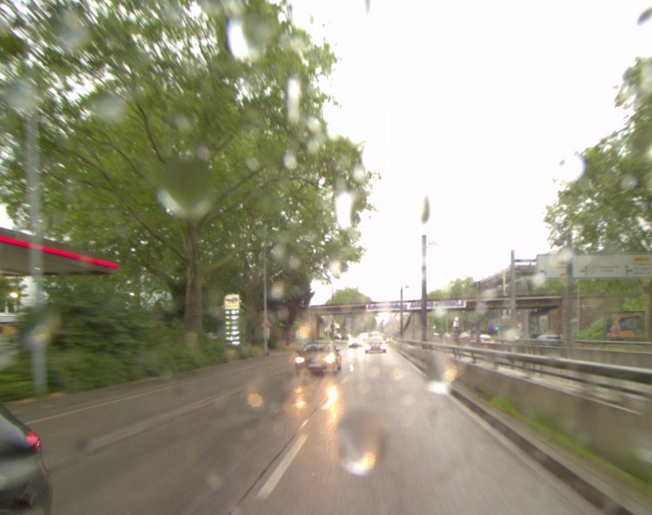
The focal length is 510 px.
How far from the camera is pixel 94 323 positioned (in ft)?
55.0

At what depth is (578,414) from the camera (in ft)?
18.1

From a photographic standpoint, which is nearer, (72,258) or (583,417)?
(583,417)

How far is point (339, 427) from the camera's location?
9.03 metres

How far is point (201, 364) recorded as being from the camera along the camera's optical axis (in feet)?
78.0

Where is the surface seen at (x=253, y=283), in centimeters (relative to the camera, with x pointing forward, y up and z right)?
(5736, -311, -764)

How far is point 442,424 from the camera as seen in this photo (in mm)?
8627

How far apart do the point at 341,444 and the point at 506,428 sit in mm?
2556

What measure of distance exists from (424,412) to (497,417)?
2.05 meters

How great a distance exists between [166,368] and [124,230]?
19351mm

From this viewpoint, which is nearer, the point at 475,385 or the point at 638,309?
the point at 475,385

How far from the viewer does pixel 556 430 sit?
6166 mm

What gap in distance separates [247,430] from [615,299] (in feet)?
162

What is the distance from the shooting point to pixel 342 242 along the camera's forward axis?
50921 mm

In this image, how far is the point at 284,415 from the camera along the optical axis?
1067cm

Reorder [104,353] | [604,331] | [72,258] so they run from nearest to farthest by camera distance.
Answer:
[104,353] < [72,258] < [604,331]

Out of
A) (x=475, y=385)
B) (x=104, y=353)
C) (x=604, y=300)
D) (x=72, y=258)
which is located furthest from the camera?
(x=604, y=300)

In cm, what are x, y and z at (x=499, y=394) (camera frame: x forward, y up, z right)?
(935, -264, 340)

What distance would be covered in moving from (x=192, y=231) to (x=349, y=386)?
12.5m

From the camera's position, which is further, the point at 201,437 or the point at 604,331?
the point at 604,331

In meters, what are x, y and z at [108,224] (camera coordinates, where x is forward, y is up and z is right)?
(38.46, 2.03, -15.04)

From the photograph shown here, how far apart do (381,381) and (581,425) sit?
38.4ft

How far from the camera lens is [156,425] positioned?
9623mm
